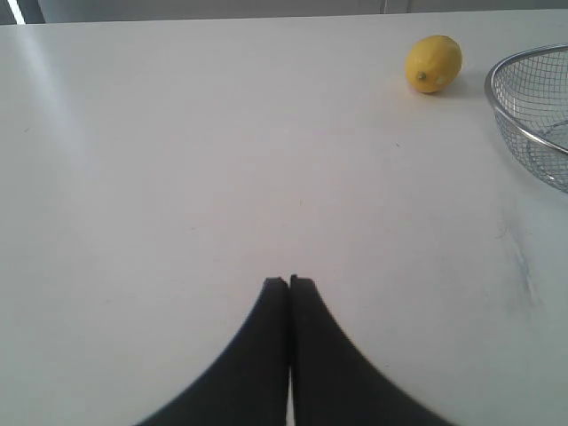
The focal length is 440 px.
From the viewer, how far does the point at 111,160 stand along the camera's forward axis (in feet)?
1.311

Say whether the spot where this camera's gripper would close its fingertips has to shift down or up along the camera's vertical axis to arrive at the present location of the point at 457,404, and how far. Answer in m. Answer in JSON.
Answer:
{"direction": "down", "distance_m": 0.077}

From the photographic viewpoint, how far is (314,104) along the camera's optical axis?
478 mm

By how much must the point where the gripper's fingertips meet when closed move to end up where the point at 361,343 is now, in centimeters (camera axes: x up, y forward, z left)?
(-5.5, 13.5, -4.4)

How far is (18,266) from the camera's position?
303mm

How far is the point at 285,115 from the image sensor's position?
0.460 meters

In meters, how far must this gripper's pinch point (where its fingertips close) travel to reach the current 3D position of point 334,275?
0.179

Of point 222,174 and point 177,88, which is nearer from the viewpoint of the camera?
point 222,174

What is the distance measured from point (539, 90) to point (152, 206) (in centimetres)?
37.7

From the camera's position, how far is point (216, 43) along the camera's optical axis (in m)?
0.616

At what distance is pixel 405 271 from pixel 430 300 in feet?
0.086

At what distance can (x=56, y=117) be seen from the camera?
18.09 inches

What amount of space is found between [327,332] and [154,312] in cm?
21.0

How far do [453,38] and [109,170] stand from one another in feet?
1.627

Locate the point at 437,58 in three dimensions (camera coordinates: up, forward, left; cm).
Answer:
(14.0, 45.5, -16.0)

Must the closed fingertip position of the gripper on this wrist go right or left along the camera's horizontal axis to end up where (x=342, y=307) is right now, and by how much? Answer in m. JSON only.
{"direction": "right", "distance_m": 0.035}

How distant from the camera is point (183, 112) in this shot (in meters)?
0.467

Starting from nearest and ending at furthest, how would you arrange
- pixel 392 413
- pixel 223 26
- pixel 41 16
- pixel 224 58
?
pixel 392 413 < pixel 224 58 < pixel 223 26 < pixel 41 16

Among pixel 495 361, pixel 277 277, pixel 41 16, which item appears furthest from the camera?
pixel 41 16

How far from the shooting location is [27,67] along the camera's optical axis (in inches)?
22.03

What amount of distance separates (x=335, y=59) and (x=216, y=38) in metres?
0.181

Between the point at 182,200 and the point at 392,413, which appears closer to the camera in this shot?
the point at 392,413

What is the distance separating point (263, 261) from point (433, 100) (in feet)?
0.965

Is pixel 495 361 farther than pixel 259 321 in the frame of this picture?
Yes

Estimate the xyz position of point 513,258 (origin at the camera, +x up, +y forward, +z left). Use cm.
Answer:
(-4.5, 30.5, -15.9)

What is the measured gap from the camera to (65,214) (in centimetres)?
34.4

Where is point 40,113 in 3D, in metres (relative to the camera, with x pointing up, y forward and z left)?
(0.085, 0.466, 0.256)
